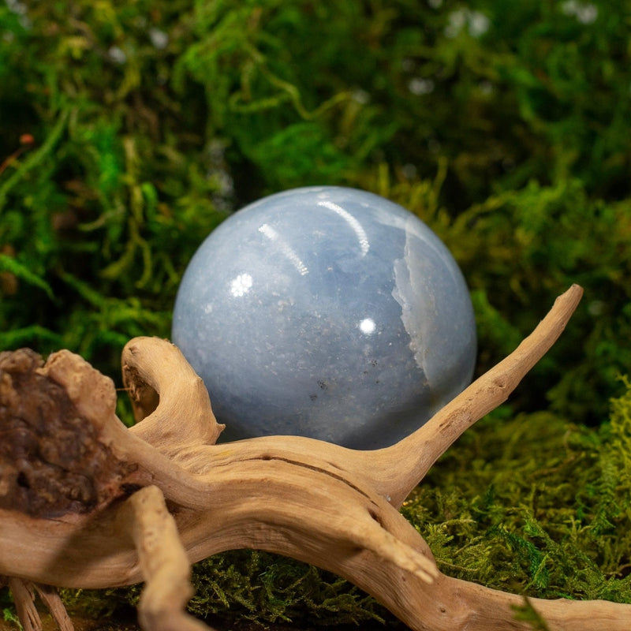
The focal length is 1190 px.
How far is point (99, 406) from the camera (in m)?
0.207
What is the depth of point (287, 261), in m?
0.255
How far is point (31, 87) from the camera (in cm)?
33.0
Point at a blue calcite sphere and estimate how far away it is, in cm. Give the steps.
Pixel: (326, 319)
Opposite edges: (177, 300), (473, 337)
Apparent span = √((473 - 177)² + (337 - 300)²) = 298 px
Physical span ≈ 6.4 cm
Depth = focal length · physical span / apparent span = 1190 · 6.4 / 298 = 25.6 cm
